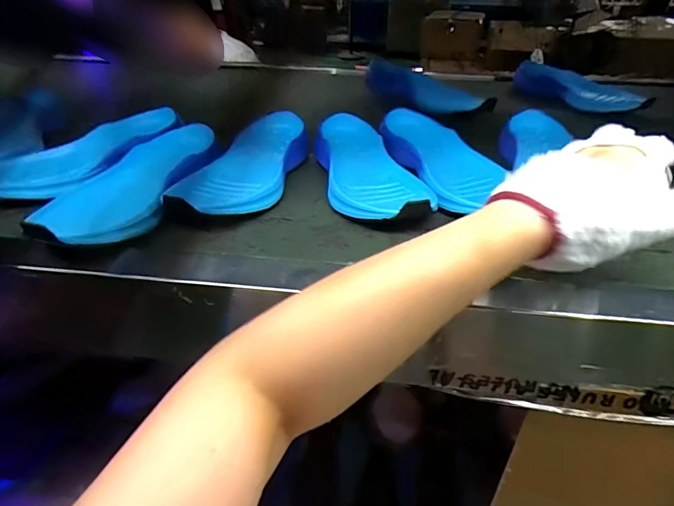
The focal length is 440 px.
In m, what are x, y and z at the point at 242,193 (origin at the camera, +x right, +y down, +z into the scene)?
(-0.098, -0.062, 0.456)

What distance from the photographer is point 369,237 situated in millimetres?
424

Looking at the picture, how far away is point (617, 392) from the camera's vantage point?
1.188 feet

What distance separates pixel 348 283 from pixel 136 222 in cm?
25.6

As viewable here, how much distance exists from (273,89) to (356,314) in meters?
1.321

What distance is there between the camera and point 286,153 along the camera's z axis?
1.700ft

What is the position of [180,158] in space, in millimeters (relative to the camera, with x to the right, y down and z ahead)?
(-177, -107, 498)

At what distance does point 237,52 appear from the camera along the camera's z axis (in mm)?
1357

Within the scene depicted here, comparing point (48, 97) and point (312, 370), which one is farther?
point (48, 97)

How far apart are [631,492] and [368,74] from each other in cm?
69.9

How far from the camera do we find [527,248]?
26.4cm

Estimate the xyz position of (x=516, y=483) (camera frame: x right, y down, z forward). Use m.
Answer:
(0.177, 0.229, 0.435)

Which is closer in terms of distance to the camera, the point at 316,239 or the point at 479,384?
the point at 479,384

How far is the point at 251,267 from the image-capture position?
0.365m

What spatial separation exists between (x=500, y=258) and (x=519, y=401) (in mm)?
180

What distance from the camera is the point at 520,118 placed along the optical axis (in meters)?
0.578

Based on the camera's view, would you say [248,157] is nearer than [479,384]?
No

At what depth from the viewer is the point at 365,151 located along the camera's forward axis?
0.521 metres

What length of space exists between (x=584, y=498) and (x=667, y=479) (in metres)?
0.076

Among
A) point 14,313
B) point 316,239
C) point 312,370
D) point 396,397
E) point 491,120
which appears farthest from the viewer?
point 396,397

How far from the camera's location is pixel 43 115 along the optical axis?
649mm

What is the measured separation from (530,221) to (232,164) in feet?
1.194

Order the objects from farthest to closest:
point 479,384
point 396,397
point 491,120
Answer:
point 396,397 → point 491,120 → point 479,384
